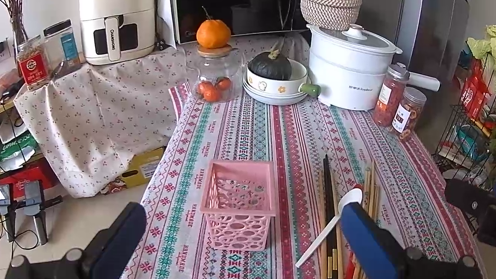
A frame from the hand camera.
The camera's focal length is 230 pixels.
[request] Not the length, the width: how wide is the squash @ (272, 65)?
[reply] Looks like 4 in.
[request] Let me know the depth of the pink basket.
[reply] Roughly 9 in from the viewpoint.
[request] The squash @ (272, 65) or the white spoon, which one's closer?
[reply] the white spoon
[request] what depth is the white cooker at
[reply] About 18 in.
